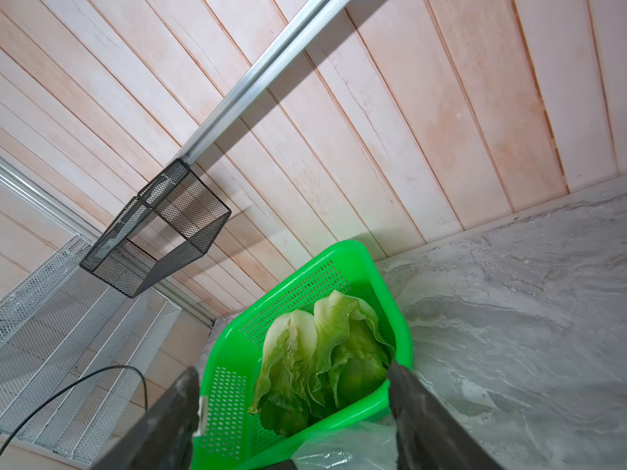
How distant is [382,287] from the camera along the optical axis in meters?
0.355

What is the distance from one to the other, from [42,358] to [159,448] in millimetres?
722

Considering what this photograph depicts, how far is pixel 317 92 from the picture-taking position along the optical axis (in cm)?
38.4

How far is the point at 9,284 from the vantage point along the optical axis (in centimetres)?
52.1

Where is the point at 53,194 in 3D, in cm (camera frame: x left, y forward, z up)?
(65.9, 62.2, 9.6)

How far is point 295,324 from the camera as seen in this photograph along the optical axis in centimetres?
39.8

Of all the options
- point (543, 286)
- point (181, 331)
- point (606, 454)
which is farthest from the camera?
point (181, 331)

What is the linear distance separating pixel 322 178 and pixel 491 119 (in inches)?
9.89

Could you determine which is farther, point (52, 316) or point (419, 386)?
point (52, 316)

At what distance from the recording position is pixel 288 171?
47.7 cm

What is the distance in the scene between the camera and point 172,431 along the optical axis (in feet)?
0.221

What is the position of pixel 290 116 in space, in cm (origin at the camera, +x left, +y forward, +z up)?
(3.8, 41.4, 17.5)

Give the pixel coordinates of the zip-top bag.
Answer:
(343,447)

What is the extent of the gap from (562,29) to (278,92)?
0.334m

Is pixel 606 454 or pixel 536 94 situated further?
pixel 536 94

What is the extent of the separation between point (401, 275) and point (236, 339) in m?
0.350

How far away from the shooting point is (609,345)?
27.0 cm

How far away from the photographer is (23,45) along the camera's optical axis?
407 millimetres
